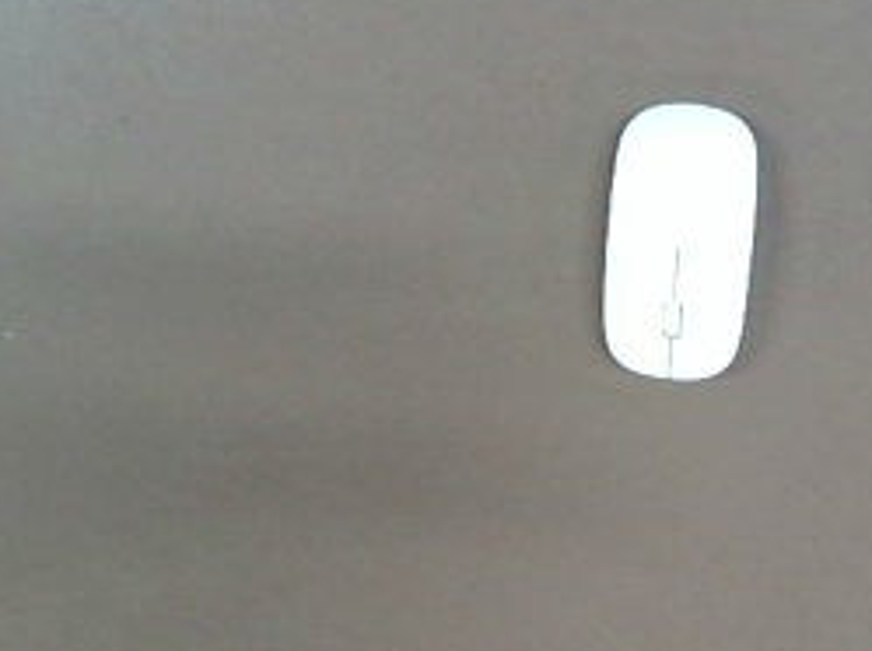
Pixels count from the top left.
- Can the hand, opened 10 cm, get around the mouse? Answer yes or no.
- yes
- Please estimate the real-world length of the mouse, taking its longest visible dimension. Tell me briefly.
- 11.3 cm or so.
